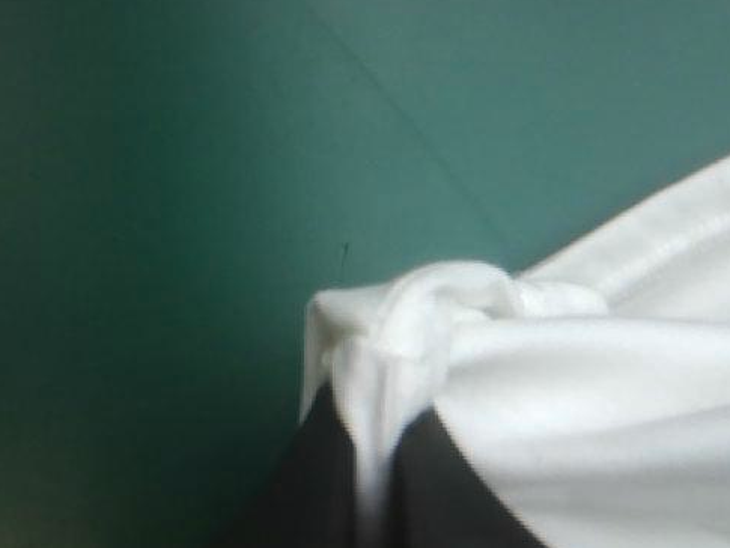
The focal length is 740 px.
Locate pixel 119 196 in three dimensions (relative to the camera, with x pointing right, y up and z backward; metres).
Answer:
(-0.062, 0.020, -0.190)

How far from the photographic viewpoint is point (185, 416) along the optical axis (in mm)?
178

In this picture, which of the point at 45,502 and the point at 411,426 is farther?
the point at 45,502

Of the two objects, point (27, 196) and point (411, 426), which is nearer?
point (411, 426)

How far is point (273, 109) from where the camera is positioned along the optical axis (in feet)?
0.642

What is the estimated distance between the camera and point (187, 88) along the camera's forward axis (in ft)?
0.641

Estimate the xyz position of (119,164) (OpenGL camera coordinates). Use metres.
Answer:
(-0.063, 0.028, -0.191)

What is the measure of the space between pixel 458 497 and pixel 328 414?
1.03 inches

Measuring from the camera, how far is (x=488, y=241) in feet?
0.630

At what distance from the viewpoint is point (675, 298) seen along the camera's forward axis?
0.182m

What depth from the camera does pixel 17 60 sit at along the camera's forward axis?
0.194 metres

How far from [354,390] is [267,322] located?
81 millimetres

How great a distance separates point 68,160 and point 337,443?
12.9 cm

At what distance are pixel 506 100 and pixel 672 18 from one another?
0.179ft

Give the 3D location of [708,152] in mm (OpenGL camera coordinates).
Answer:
(93, 33, -200)

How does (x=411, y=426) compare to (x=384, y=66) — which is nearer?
(x=411, y=426)

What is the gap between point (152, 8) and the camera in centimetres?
19.9

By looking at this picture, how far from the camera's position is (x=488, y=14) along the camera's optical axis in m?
0.204

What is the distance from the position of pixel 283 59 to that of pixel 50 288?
83 millimetres

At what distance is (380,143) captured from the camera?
195 millimetres

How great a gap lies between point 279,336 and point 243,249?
2.4 cm
